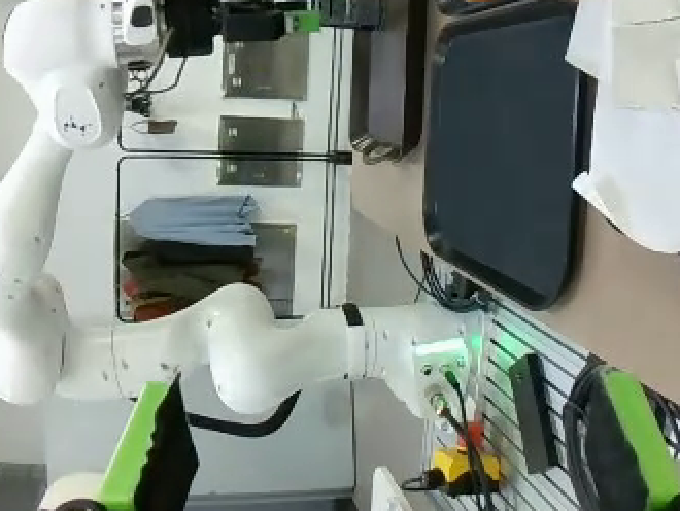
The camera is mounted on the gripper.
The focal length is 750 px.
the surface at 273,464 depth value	5.0 metres
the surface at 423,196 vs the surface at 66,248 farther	the surface at 66,248
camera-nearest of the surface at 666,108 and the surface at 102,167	the surface at 666,108
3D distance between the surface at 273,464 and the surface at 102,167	2.3 metres
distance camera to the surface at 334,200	4.9 metres
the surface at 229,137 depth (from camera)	4.7 metres
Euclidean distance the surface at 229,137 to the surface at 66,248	1.3 metres
